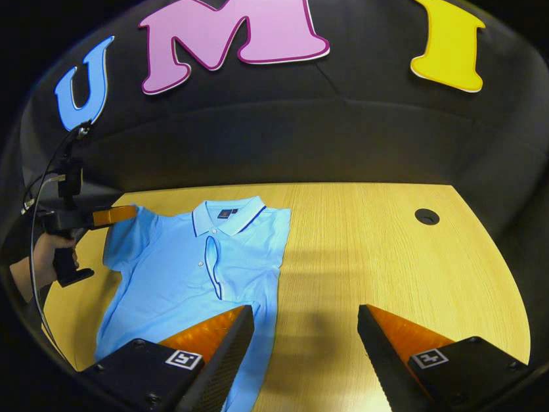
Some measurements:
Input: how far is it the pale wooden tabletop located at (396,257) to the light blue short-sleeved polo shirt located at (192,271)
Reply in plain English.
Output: Roughly 344 mm.
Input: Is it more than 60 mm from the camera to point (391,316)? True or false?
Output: true
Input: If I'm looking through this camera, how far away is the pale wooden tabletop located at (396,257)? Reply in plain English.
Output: The camera is 287 mm from the pale wooden tabletop located at (396,257).
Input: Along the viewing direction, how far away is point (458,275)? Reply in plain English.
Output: 221 mm.
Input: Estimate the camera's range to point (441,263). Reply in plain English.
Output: Maybe 252 mm.
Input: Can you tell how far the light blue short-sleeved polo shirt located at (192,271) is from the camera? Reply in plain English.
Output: Somewhere near 333 mm.
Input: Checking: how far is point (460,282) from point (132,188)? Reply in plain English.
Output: 934 mm or so.
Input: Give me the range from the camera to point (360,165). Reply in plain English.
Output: Depth: 446 mm.
